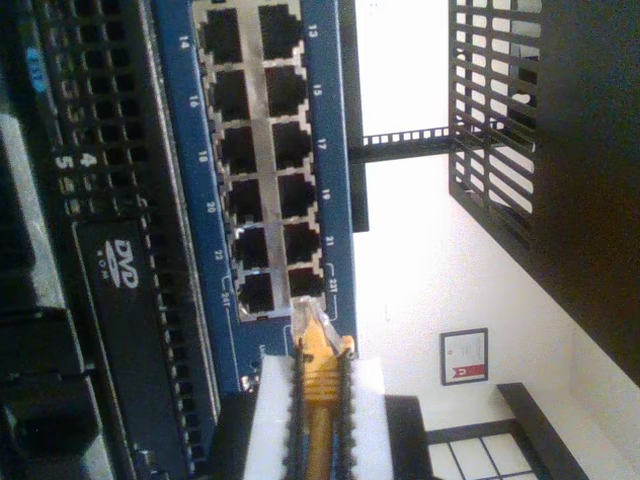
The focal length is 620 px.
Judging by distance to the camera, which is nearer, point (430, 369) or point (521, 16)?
point (521, 16)

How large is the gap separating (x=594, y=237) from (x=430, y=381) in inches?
115.59

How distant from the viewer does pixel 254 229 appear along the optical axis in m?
0.169

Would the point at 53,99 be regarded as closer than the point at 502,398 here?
Yes

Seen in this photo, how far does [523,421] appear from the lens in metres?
3.066

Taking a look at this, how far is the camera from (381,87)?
107.52 inches

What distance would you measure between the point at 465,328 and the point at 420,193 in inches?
28.43

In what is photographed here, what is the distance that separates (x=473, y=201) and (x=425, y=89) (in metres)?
2.302

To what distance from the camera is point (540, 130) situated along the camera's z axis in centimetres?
38.8

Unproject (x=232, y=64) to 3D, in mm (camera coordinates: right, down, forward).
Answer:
(-21, -43, 152)

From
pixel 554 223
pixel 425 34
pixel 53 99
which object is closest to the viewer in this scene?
pixel 53 99

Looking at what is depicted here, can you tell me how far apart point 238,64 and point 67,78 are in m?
0.039

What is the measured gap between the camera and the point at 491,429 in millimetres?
3143

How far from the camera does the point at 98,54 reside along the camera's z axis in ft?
0.450

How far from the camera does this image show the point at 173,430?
17.8 centimetres

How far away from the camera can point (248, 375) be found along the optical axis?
0.610ft

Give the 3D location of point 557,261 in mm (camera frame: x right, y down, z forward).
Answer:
(148, 14, 384)

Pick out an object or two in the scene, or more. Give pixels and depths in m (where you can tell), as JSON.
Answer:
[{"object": "yellow-orange cable", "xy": [318, 406]}, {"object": "blue switch", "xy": [333, 117], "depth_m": 0.160}]
